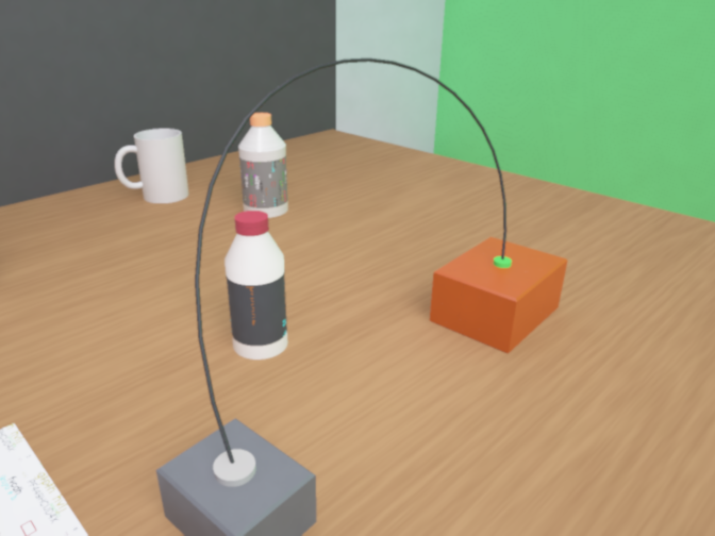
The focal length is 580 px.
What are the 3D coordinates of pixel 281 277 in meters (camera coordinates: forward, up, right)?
(0.527, -0.008, -0.070)

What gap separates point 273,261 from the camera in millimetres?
514

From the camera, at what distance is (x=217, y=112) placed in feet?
3.70

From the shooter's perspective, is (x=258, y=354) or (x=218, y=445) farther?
(x=258, y=354)

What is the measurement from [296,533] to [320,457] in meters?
0.07

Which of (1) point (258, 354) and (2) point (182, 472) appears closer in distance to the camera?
(2) point (182, 472)

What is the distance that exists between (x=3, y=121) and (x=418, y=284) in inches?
27.01

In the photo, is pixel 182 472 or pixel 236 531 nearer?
pixel 236 531

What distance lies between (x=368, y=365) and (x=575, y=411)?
0.18 metres

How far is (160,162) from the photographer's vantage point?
0.89m

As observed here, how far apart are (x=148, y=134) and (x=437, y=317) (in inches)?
23.51

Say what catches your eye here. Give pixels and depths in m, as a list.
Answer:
- mug [158,165]: 0.889 m
- bottle [263,168]: 0.832 m

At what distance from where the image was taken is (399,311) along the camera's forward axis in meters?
0.63

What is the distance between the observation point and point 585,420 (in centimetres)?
48.4

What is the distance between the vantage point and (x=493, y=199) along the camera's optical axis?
94.8cm

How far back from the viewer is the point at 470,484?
1.379 feet

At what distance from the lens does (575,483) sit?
0.42 m

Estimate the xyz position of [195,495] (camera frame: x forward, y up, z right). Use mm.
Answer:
(345, -138, -98)
